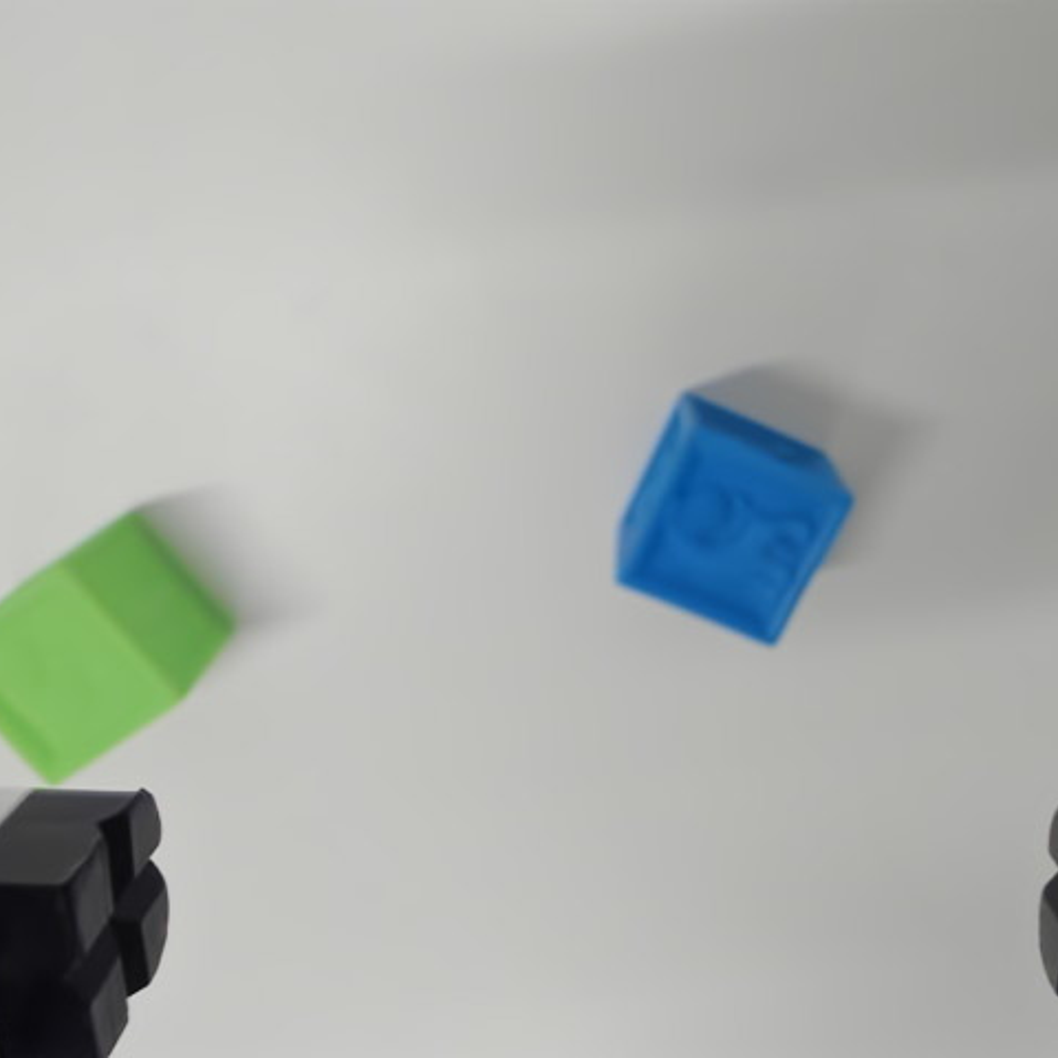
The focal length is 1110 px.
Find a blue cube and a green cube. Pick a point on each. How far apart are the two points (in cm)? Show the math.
Blue cube: pixel (732, 519), depth ≈ 32.9 cm
Green cube: pixel (87, 644), depth ≈ 33.9 cm
Gap in the image plane ≈ 19.8 cm
Depth gap = 33.9 − 32.9 = 1.0 cm
Total distance = √(gap in the image plane² + depth gap²) = √(19.8² + 1.0²) = 19.8 cm
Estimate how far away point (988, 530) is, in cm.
38.0
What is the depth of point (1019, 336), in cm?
36.0
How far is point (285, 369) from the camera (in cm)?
36.4
